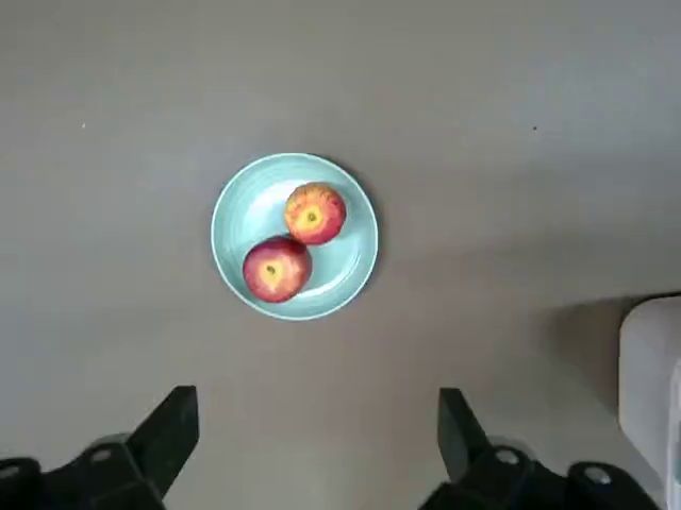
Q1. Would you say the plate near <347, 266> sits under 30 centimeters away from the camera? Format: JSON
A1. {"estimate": false}

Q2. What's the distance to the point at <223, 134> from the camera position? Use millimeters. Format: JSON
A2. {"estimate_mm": 497}

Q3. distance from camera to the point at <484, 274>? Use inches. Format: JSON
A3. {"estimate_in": 20.0}

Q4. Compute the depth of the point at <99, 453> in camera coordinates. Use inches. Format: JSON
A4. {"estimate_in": 3.8}

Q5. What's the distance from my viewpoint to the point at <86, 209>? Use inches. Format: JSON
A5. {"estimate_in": 20.8}

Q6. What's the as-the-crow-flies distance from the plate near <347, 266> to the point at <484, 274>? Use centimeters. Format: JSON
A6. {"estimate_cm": 16.9}

